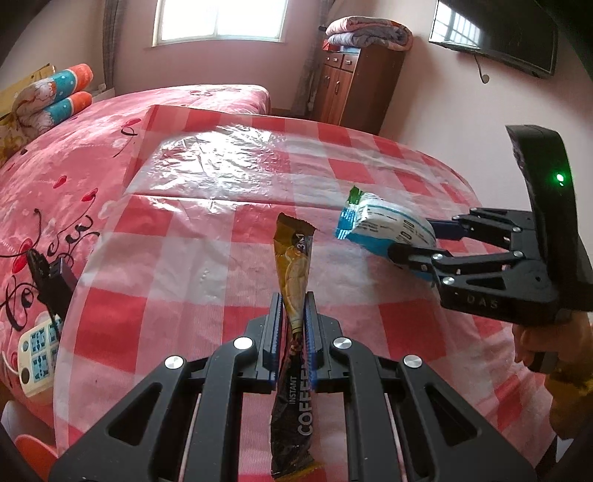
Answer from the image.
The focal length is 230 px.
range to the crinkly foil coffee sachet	11 cm
